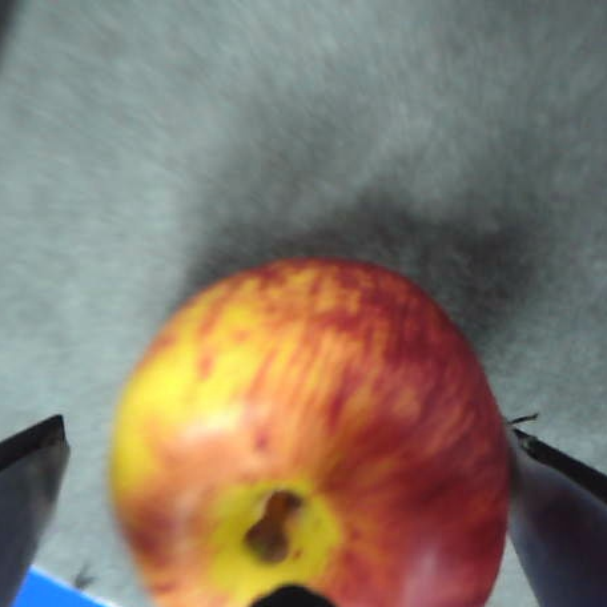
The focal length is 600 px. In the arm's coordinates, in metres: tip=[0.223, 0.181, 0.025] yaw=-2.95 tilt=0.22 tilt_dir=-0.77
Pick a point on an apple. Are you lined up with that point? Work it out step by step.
Apple: at (340, 361)
Where the gripper would land: (281, 433)
Gap right in the picture ≈ 0.013 m
Gap up in the picture ≈ 0.026 m
Picture right, in the arm's axes = (cos(yaw), sin(yaw)) = (cos(-2.95), sin(-2.95)) = (-0.982, -0.190)
Picture up, in the arm's axes = (-sin(yaw), cos(yaw)) = (0.190, -0.982)
Move = gap right × picture right + gap up × picture up = 0.013 × (-0.982, -0.190) + 0.026 × (0.190, -0.982) = (-0.008, -0.028) m
New position = tip + move = (0.223, 0.181) + (-0.008, -0.028) = (0.215, 0.153) m
Length of the move = √((-0.008)² + (-0.028)²) = 0.029 m
Lined up (within 0.02 m)? 0.029 ≥ 0.02, so no
